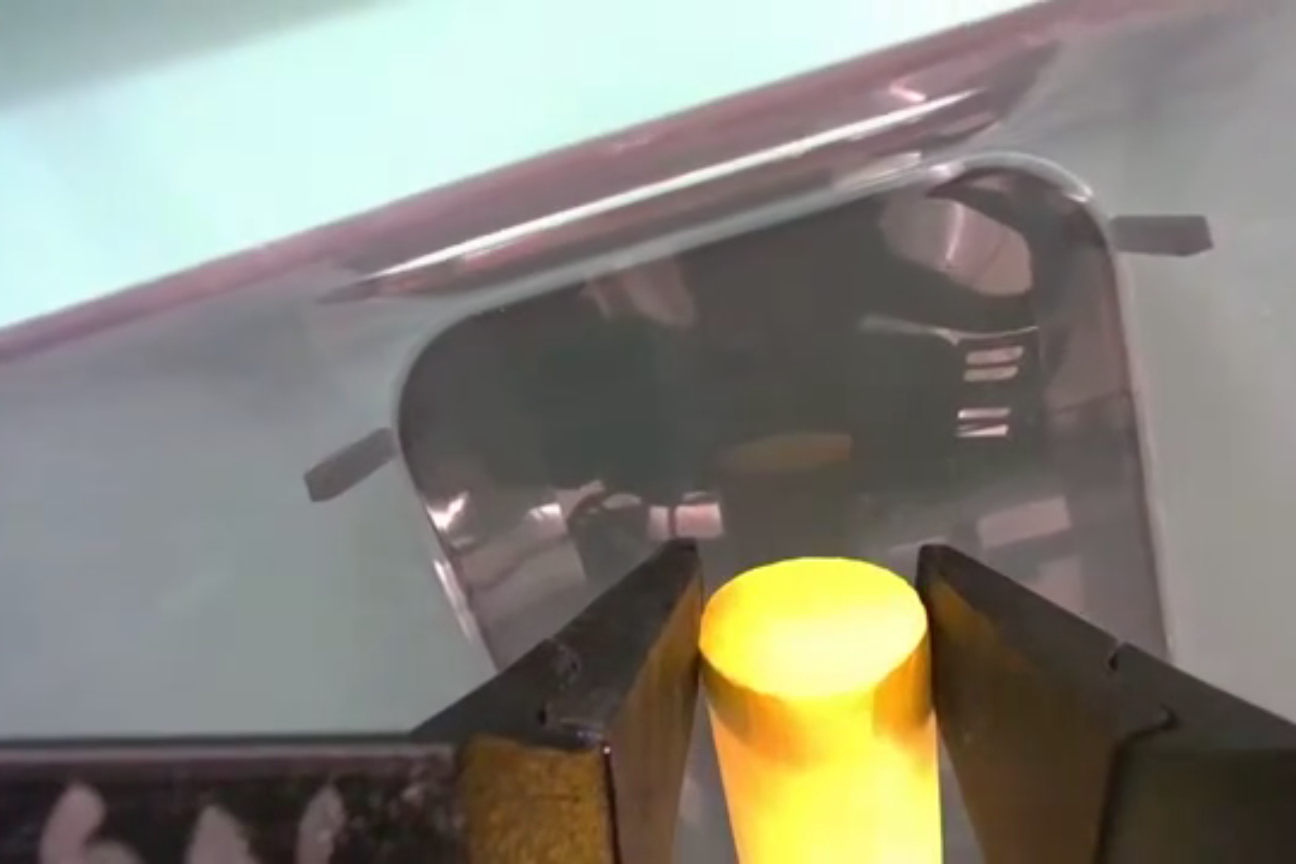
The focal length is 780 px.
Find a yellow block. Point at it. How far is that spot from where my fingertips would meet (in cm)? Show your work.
Where the fingertips would meet: pixel (813, 575), depth ≈ 11.0 cm
Yellow block: pixel (817, 663), depth ≈ 9.0 cm
Forward = object depth − fingertip depth = 9.0 − 11.0 = -2.0 cm
Right of the fingertips ≈ -0.1 cm
Down from the fingertips ≈ 0.7 cm
Straight-line distance = √(forward² + right² + down²) = √((-2.0)² + (-0.1)² + 0.7²) = 2.1 cm
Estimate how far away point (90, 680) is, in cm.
14.5
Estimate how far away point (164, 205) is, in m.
0.12
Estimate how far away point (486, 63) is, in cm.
11.5
